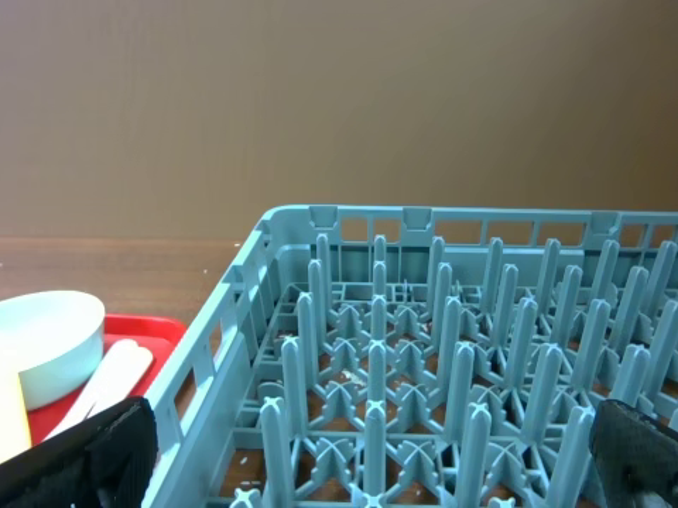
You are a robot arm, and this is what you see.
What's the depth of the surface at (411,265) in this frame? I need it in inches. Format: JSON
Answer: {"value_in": 18.9}
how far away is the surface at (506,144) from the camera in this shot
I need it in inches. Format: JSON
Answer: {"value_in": 22.4}
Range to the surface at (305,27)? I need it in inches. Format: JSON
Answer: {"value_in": 21.1}
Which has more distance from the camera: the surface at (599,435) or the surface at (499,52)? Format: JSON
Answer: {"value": "surface at (499,52)"}
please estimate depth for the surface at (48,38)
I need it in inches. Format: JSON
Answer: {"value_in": 22.4}
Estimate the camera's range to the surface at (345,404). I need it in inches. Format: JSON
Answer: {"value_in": 13.7}
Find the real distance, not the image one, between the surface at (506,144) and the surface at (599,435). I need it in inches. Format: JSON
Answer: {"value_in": 21.1}
